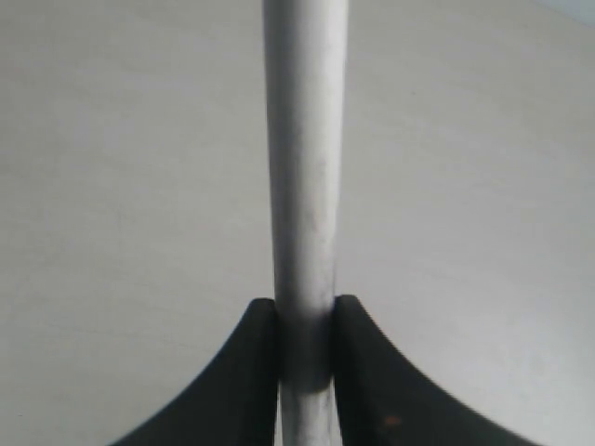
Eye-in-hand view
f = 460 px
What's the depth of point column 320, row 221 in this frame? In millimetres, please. 90 millimetres
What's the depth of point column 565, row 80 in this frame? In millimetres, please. 457 millimetres
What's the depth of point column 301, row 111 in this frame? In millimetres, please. 80 millimetres
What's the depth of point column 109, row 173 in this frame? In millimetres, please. 311 millimetres
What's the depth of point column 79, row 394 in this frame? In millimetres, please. 278 millimetres
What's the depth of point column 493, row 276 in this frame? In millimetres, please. 381 millimetres
